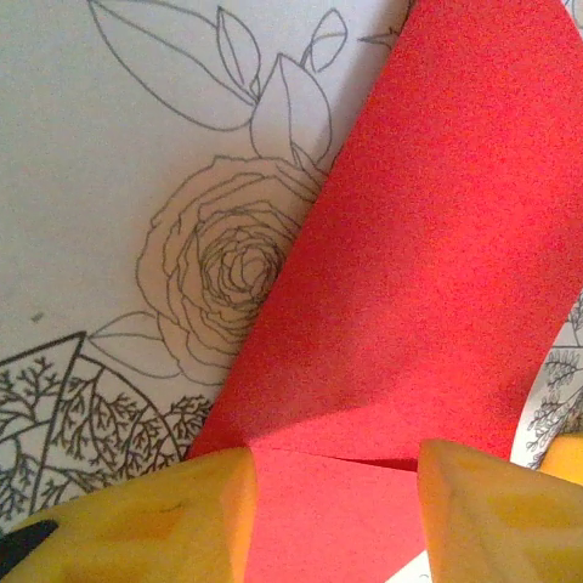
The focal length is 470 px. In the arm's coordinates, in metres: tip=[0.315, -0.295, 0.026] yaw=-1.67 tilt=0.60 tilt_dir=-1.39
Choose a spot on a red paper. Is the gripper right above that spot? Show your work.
Red paper: at (323, 507)
Where the gripper would land: (317, 448)
Gap right in the image: about 0.002 m
Gap up in the image: about -0.016 m
Image right, in the arm's axes = (cos(yaw), sin(yaw)) = (cos(-1.67), sin(-1.67)) = (-0.099, -0.995)
Image up, in the arm's axes = (-sin(yaw), cos(yaw)) = (0.995, -0.099)
Move = gap right * image right + gap up * image up = 0.002 * (-0.099, -0.995) + (-0.016) * (0.995, -0.099) = (-0.016, 0.000) m
New position = tip + move = (0.315, -0.295) + (-0.016, 0.000) = (0.299, -0.295) m
Length of the move = sqrt((-0.016)^2 + 0.000^2) = 0.016 m
Lined up (within 0.02 m)? 0.016 < 0.02, so yes
